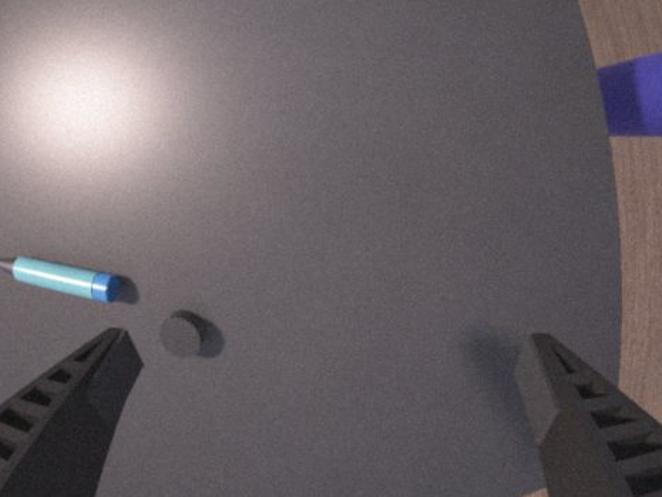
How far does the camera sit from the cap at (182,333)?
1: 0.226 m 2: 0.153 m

1

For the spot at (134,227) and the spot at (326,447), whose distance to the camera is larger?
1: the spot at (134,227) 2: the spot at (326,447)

2

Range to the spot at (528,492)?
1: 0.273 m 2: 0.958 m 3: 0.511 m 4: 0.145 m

1

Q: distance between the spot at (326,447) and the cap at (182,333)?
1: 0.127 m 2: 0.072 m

1

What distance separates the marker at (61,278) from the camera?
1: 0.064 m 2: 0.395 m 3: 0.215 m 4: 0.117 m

3

